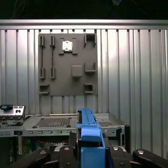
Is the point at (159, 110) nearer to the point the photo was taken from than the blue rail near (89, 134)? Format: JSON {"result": false}
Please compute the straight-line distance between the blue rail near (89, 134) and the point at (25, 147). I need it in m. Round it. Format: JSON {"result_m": 0.43}
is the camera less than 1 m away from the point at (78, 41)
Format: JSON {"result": true}
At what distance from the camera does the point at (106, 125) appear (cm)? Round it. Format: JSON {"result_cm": 38}
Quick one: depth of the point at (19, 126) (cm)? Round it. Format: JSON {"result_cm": 33}
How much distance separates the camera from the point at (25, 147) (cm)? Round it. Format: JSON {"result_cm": 46}
